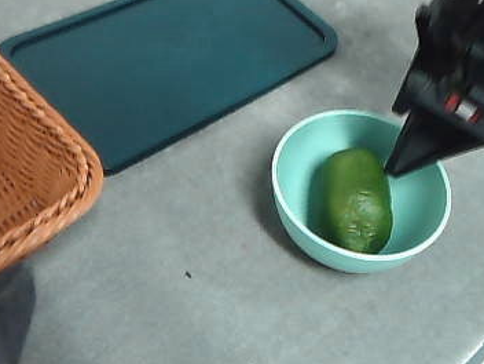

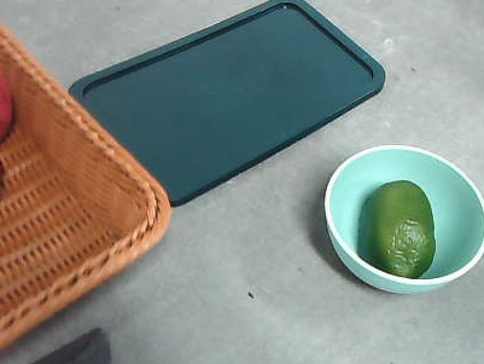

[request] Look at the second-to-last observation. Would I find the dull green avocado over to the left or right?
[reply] Right.
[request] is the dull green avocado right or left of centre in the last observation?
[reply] Right.
